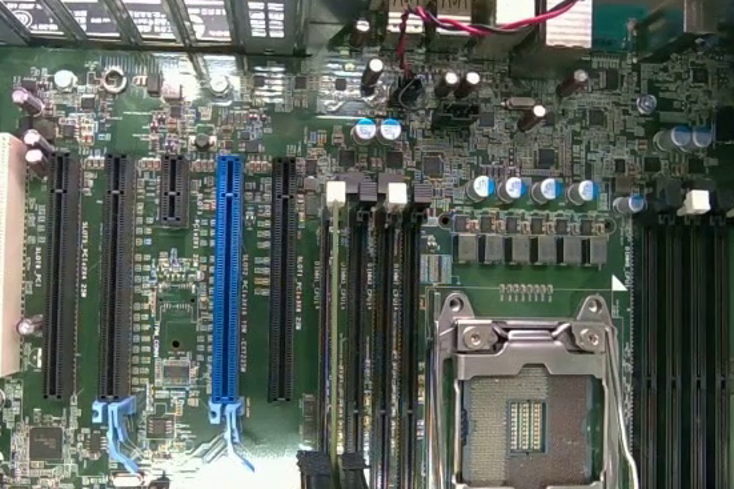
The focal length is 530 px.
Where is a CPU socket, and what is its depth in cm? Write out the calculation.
Location: (530, 420)
Opposite edges: (428, 421), (625, 427)
Span in pixels = √((625 − 428)² + (427 − 421)²) = 197 px
Physical span ≈ 7.9 cm
Depth = focal length × physical span / span in pixels = 530 × 7.9 / 197 = 21.3 cm
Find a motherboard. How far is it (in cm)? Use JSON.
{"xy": [256, 261], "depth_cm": 20.3}
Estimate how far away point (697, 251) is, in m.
0.208
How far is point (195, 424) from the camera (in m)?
0.200
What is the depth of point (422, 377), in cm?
20.4
